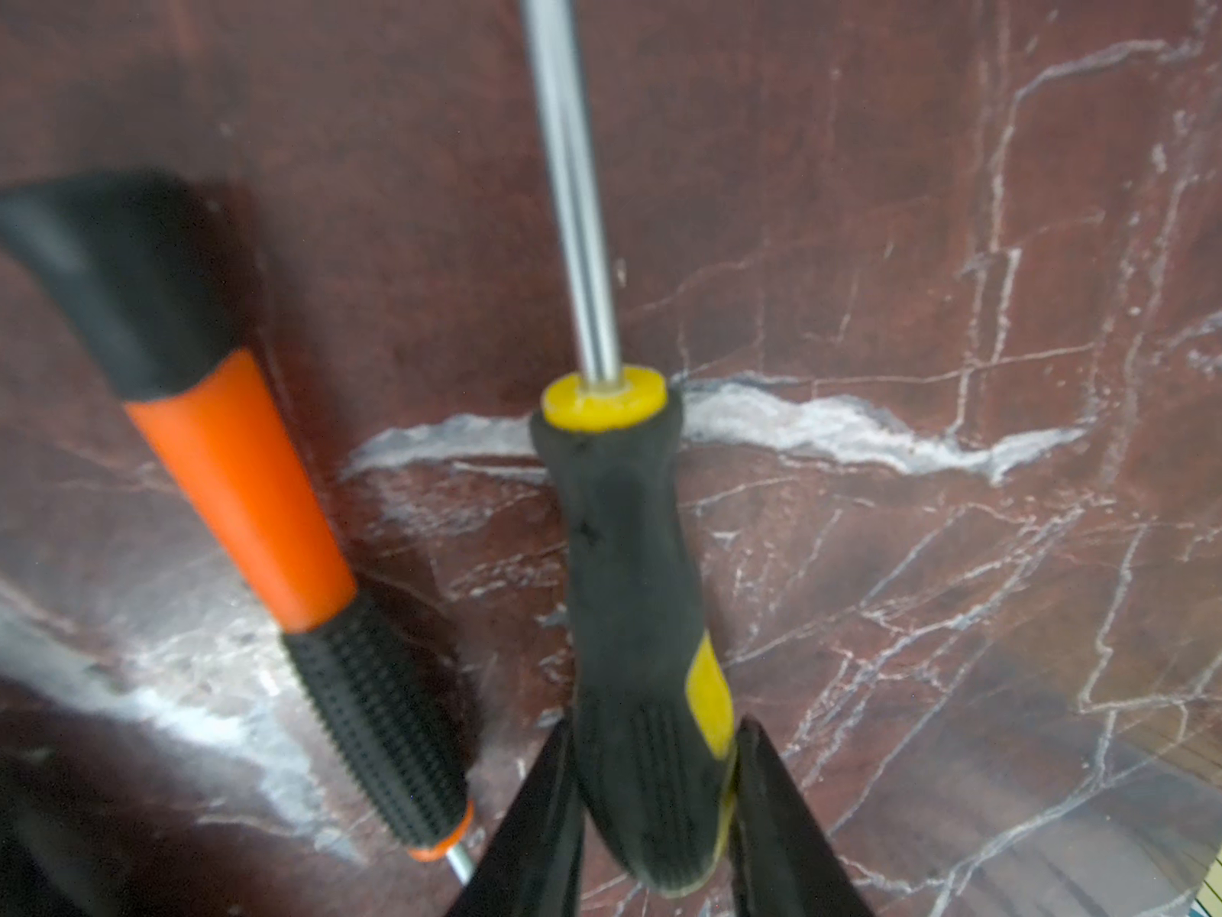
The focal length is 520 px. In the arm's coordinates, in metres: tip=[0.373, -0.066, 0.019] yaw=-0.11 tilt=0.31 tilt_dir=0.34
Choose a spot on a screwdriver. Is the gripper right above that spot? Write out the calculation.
Screwdriver: pixel (104, 234)
Where the gripper would land: (658, 746)
Offset right in the image ≈ -0.056 m
Offset up in the image ≈ 0.080 m
Image right, in the arm's axes = (cos(yaw), sin(yaw)) = (cos(-0.11), sin(-0.11)) = (0.994, -0.110)
Image up, in the arm's axes = (-sin(yaw), cos(yaw)) = (0.110, 0.994)
Move = offset right × image right + offset up × image up = -0.056 × (0.994, -0.110) + 0.080 × (0.110, 0.994) = (-0.047, 0.086) m
Goal = tip + move = (0.373, -0.066) + (-0.047, 0.086) = (0.326, 0.020) m
Distance to move = √((-0.047)² + 0.086²) = 0.098 m
Lined up (within 0.02 m)? 0.098 ≥ 0.02, so no
